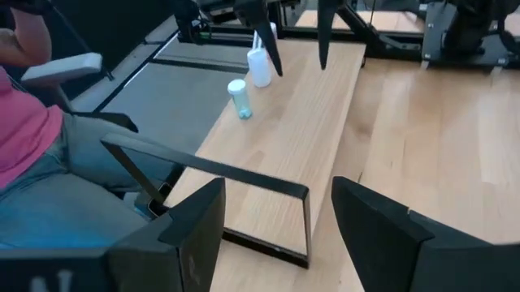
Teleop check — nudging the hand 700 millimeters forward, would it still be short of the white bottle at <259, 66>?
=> No.
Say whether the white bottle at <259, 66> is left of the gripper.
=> Yes.
